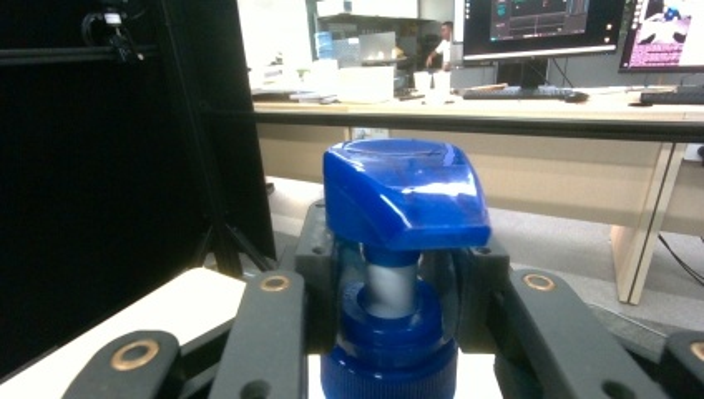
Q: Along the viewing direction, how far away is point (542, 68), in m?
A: about 1.667 metres
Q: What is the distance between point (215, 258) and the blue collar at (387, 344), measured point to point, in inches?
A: about 65.8 inches
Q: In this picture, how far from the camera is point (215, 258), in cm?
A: about 161.5 centimetres
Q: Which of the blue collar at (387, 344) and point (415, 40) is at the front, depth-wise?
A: the blue collar at (387, 344)
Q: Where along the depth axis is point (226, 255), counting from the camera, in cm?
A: about 158.0 centimetres
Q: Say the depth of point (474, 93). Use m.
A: about 1.581 metres
